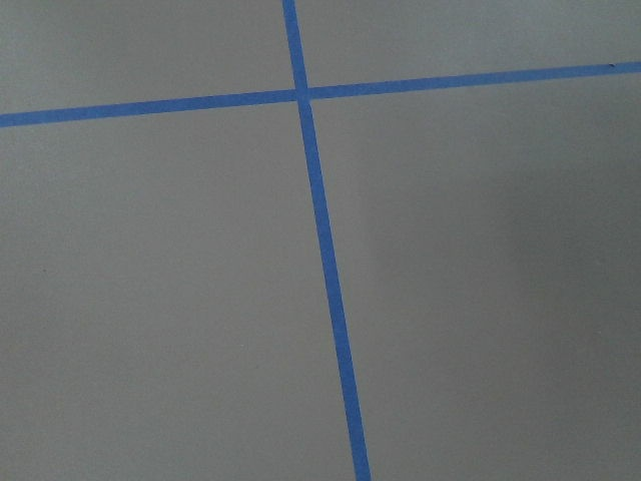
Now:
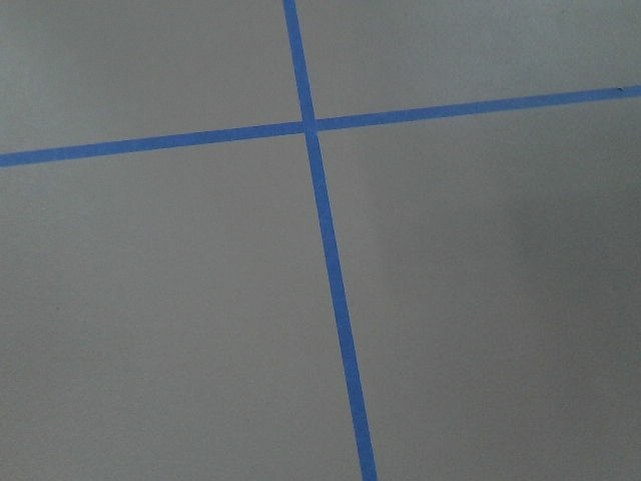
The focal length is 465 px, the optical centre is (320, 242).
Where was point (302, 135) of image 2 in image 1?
[295, 103]
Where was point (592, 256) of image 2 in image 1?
[580, 229]
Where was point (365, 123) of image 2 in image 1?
[358, 93]
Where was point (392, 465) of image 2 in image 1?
[379, 431]
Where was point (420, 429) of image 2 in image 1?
[407, 396]
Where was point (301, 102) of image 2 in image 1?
[295, 70]
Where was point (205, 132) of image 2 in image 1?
[197, 98]
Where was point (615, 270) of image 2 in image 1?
[602, 243]
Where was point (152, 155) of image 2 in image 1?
[142, 120]
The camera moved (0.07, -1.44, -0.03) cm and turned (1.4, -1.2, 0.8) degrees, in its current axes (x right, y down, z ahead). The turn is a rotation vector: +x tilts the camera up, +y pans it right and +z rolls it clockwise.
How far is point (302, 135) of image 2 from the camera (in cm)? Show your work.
Match in image 1: (295, 103)
Lens distortion: small
Corrected for the turn = (295, 103) rotated by (-1.4, 1.2, -0.8) degrees = (303, 116)
Parallax in y = 116 - 135 = -19 px
Pixels from centre = 116 - 242 = -126 px
Depth = (focal length × move down - pixels from centre × move ahead) / parallax = (465 × (-1.44) - (-126) × (-0.03)) / (-19) = (-669.6 - 3.78) / (-19) = -673.38 / (-19) = 35.4 cm
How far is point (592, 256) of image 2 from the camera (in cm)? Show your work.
Match in image 1: (580, 229)
Lens distortion: small
Corrected for the turn = (580, 229) rotated by (-1.4, 1.2, -0.8) degrees = (593, 237)
Parallax in y = 237 - 256 = -19 px
Pixels from centre = 237 - 242 = -5 px
Depth = (focal length × move down - pixels from centre × move ahead) / parallax = (465 × (-1.44) - (-5) × (-0.03)) / (-19) = (-669.6 - 0.15) / (-19) = -669.75 / (-19) = 35.2 cm
